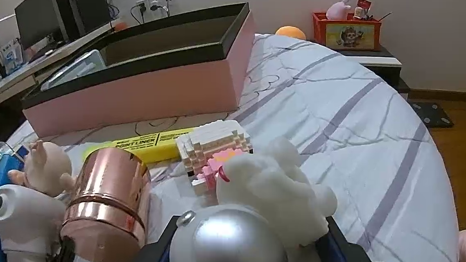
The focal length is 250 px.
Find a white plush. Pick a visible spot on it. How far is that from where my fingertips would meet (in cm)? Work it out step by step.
Where the fingertips would meet: at (252, 227), depth ~ 12.9 cm
White plush: at (276, 188), depth ~ 9.0 cm
Ahead = object depth - fingertip depth = 9.0 - 12.9 = -3.9 cm
Right of the fingertips ~ 0.8 cm
Down from the fingertips ~ -2.5 cm
Distance = sqrt(ahead**2 + right**2 + down**2) = sqrt((-3.9)**2 + 0.8**2 + (-2.5)**2) = 4.7 cm
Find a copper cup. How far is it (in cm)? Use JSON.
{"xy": [110, 205], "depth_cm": 10.2}
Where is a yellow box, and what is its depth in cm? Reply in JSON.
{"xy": [141, 145], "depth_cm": 16.5}
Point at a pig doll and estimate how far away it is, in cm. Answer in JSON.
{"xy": [45, 168], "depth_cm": 12.3}
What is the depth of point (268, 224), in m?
0.088
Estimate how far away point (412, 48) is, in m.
1.185
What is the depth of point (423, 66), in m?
1.245
